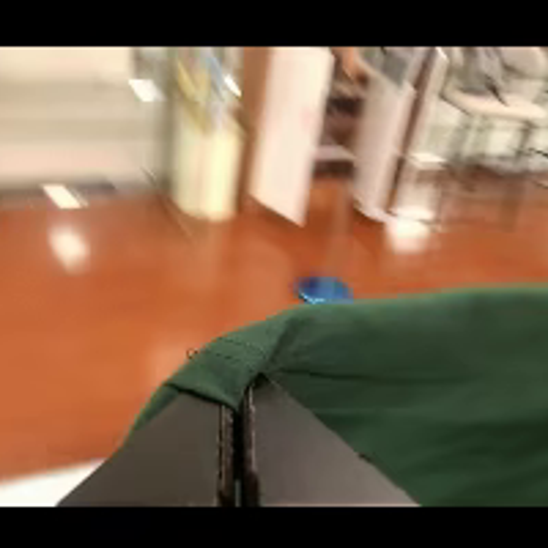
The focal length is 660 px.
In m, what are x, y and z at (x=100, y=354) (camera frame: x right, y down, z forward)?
(-0.515, 0.240, 1.924)

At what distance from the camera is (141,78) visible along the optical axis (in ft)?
9.308

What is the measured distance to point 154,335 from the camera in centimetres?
204.4

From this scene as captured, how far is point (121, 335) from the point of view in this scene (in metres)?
2.016

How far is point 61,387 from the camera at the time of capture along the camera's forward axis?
1.782m

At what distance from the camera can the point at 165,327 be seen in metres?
2.089

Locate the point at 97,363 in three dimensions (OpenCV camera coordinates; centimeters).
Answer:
(-51.4, 25.9, 189.1)

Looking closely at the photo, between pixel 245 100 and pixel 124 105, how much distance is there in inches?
22.62

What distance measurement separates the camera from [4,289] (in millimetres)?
2144

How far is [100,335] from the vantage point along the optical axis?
1.999 m

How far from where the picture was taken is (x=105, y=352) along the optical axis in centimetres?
193.6

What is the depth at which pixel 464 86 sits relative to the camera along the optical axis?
9.917ft

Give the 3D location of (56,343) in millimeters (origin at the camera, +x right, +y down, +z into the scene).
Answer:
(-650, 209, 1935)
